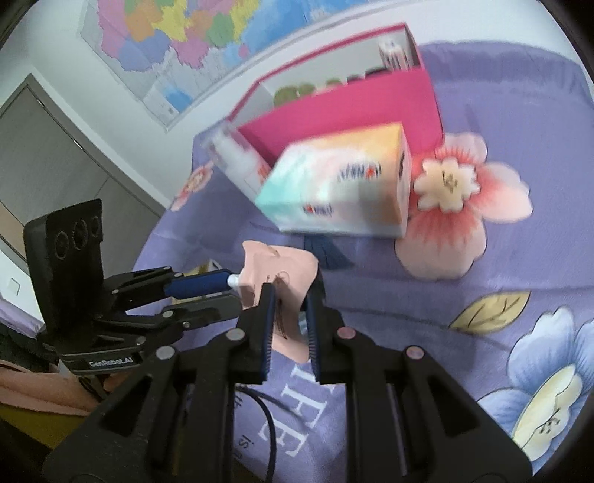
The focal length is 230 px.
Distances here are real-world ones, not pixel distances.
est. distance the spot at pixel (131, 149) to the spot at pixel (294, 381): 1327 millimeters
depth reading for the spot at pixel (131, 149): 977 millimeters
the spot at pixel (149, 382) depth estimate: 51 millimeters
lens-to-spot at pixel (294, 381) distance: 143 millimeters
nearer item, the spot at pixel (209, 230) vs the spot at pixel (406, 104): the spot at pixel (406, 104)
